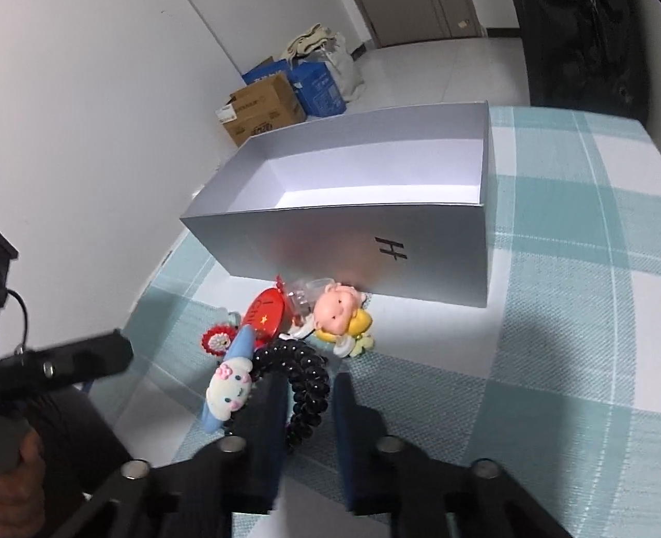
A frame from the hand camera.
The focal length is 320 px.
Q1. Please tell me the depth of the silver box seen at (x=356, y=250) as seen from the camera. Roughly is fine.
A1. Around 6 inches

